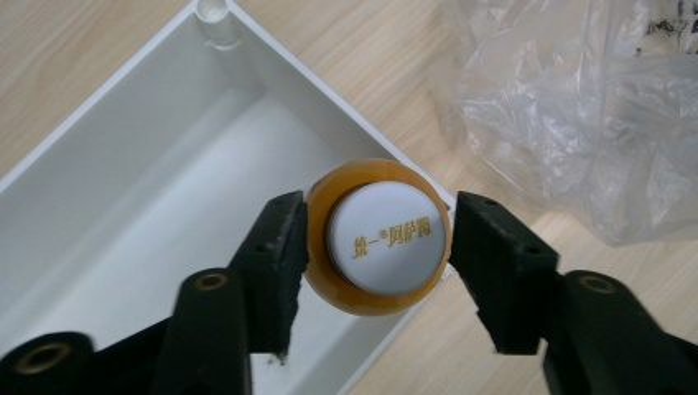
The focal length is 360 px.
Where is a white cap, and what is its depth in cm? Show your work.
Pixel: (386, 236)
Edge pixels: (328, 238), (445, 238)
Apparent span = 445 − 328 = 117 px
Physical span ≈ 2.6 cm
Depth = focal length × physical span ÷ apparent span = 360 × 2.6 ÷ 117 = 8.0 cm
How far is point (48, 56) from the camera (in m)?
0.264
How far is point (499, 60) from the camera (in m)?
0.221
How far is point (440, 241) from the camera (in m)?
0.078
